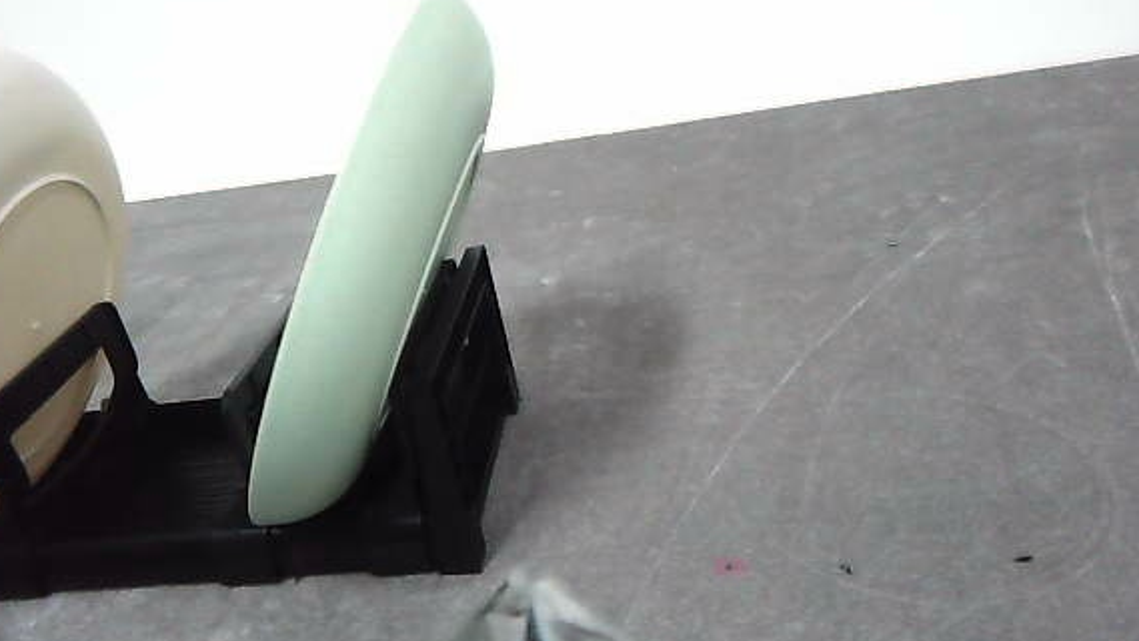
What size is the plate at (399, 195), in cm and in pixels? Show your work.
Actual size ≈ 17.3 cm
Opposite edges: (272, 523), (470, 11)
Size in the image = √((470 - 272)² + (523 - 11)²) = 549 px
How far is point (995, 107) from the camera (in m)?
0.62
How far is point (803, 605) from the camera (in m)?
0.28
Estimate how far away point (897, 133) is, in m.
0.62
